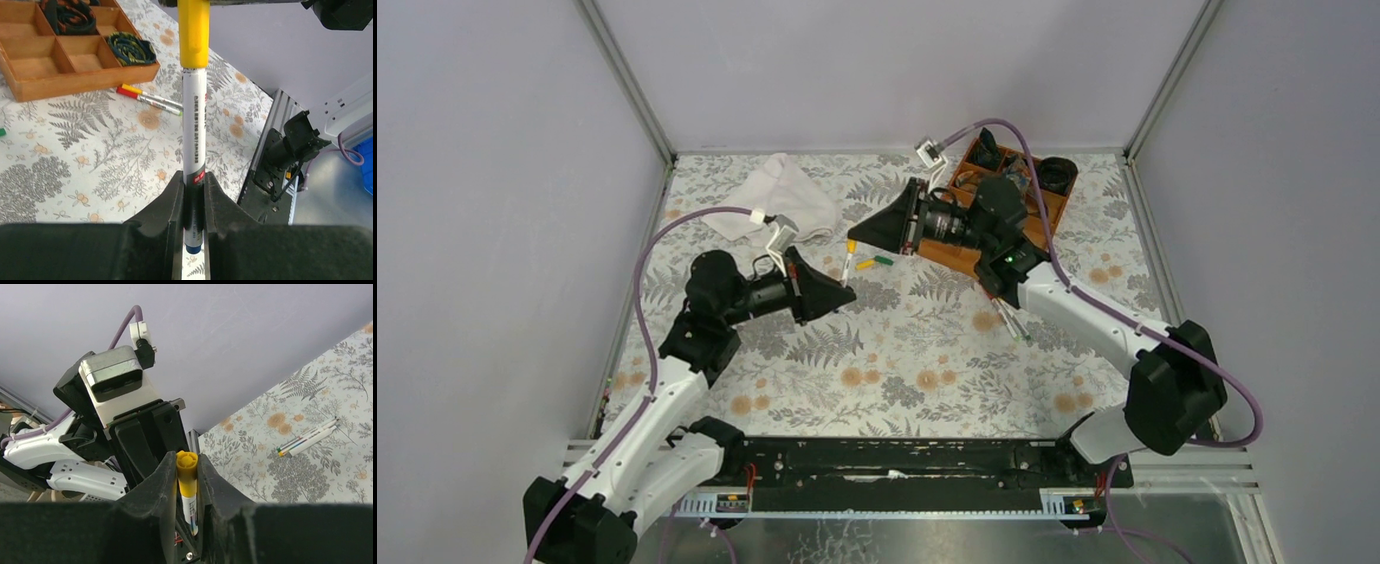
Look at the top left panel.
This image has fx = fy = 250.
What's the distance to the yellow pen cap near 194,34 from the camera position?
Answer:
3.4 inches.
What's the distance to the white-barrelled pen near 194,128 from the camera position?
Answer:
4.0 inches.
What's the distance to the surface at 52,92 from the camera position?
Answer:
16.6 inches.
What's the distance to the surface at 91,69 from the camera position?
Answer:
19.7 inches.
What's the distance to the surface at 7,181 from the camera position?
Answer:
13.3 inches.
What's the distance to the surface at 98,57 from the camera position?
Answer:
20.5 inches.
